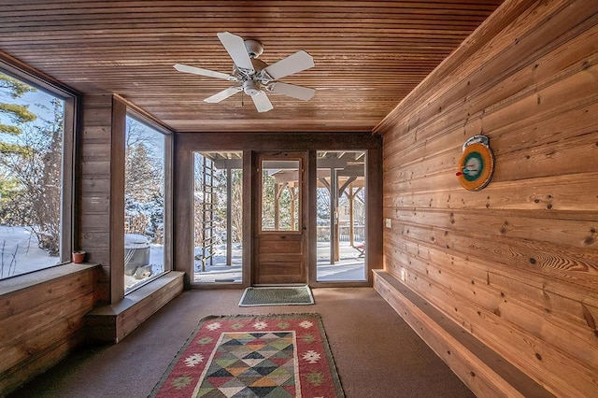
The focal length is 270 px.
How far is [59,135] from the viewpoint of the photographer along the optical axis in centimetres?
277

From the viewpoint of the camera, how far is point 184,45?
206 centimetres

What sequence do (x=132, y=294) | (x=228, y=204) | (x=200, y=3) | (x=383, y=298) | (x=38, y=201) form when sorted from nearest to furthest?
(x=200, y=3), (x=38, y=201), (x=132, y=294), (x=383, y=298), (x=228, y=204)

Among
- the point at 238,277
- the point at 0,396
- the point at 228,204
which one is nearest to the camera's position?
the point at 0,396

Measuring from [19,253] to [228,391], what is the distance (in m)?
2.17

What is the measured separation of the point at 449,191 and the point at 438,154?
16.6 inches

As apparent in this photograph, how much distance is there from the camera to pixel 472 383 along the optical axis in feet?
6.57

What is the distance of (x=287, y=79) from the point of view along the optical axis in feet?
8.59

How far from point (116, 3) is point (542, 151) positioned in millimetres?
2654

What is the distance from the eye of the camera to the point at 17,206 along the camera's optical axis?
7.68 ft

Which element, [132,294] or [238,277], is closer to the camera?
[132,294]

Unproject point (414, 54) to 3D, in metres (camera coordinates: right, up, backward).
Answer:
(0.93, 1.16, -2.20)

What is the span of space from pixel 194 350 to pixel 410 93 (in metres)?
3.37

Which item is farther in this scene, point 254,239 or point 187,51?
point 254,239

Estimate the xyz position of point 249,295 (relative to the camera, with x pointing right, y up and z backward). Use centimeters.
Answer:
(-73, -142, -400)

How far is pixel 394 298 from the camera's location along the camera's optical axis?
3.46m

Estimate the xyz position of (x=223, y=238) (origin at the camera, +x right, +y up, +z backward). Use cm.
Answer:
(-173, -91, -628)

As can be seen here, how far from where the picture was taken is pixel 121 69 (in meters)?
2.43

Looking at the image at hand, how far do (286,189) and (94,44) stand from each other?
305 centimetres

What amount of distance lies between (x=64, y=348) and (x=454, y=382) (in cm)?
333

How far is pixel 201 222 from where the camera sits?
17.7 ft

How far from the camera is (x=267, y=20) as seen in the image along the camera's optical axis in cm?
178

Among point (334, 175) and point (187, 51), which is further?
point (334, 175)
